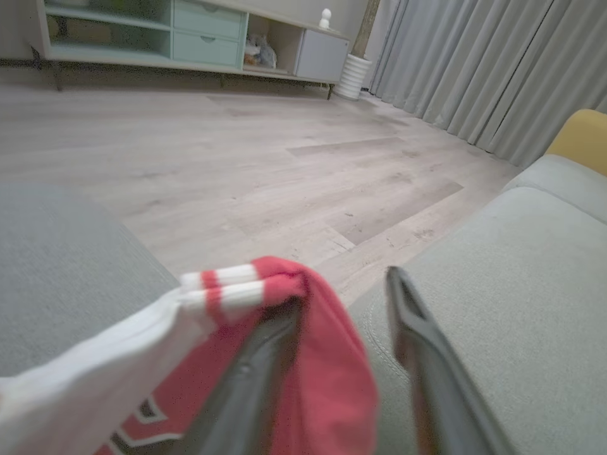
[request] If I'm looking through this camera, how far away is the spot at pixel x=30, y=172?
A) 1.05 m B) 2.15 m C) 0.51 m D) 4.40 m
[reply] A) 1.05 m
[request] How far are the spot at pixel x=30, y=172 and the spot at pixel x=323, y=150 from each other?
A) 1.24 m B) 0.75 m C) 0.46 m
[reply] A) 1.24 m
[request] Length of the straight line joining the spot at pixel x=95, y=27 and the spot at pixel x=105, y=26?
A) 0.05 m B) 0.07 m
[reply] A) 0.05 m
